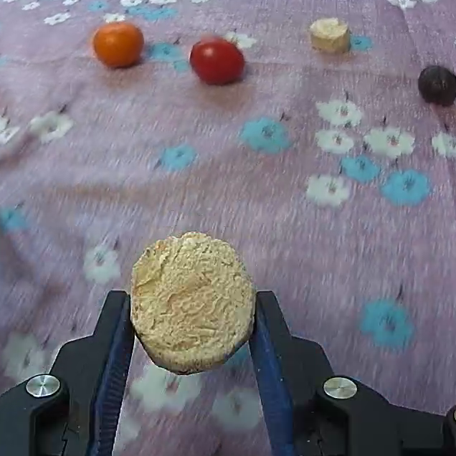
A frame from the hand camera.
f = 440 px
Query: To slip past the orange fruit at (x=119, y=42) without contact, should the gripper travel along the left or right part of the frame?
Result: right
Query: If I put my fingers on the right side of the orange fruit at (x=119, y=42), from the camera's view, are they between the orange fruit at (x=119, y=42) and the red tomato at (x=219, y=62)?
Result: yes
